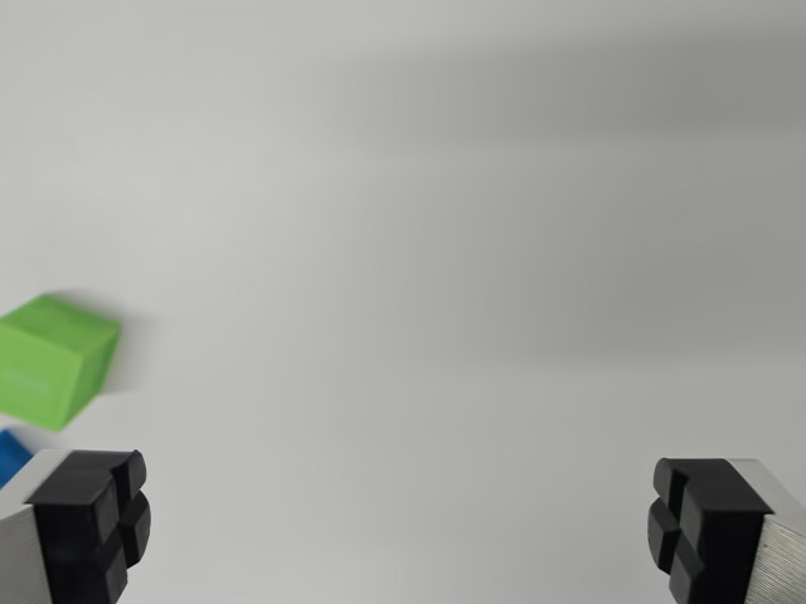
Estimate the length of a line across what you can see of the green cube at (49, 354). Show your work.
True span ≈ 7.8 cm
Edge pixels: (26, 422), (69, 301)
Span in pixels = √((69 − 26)² + (422 − 301)²) = 128 px
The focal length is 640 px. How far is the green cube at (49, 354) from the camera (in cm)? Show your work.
Distance = focal length × true span ÷ span in pixels = 640 × 7.8 ÷ 128 = 39.0 cm
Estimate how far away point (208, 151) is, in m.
0.383
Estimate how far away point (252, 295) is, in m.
0.409
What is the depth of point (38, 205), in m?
0.392
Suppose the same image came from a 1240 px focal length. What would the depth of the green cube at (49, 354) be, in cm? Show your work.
Distance = focal length × true span ÷ span in pixels = 1240 × 7.8 ÷ 128 = 75.6 cm
